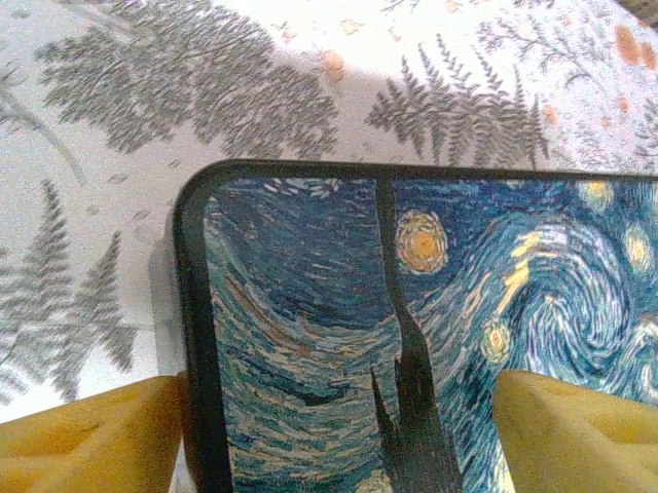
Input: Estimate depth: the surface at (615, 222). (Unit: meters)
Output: 0.149 m
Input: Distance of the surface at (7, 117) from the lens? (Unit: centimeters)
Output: 13.5 cm
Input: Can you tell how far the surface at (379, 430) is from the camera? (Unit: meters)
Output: 0.090 m
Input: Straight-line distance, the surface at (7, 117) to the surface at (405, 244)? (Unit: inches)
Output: 5.5 in
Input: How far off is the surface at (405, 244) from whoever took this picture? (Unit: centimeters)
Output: 10.0 cm
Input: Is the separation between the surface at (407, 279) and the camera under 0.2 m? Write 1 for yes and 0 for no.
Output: 1
